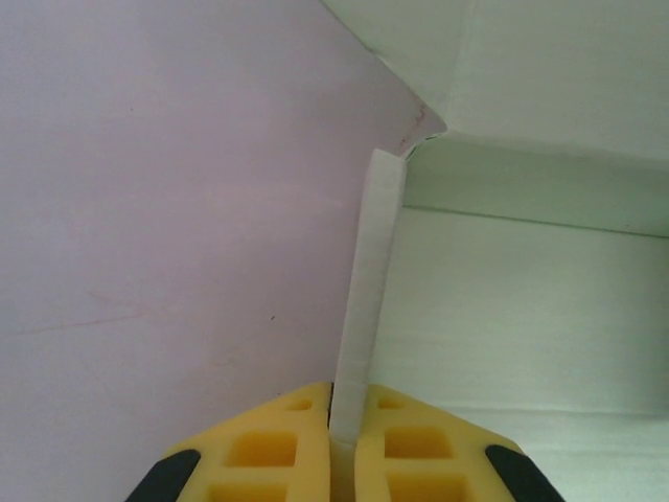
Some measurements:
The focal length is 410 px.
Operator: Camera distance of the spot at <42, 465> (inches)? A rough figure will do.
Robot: Its depth is about 4 inches.
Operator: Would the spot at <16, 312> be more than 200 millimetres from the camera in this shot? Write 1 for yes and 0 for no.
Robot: 0
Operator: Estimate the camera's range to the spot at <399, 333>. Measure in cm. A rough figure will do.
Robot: 11 centimetres from the camera.
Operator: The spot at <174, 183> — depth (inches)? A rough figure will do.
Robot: Approximately 4 inches.
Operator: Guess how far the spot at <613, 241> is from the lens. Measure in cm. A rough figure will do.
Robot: The camera is 12 centimetres from the spot at <613, 241>.
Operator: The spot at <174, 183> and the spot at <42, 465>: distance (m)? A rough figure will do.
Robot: Somewhere around 0.07 metres.
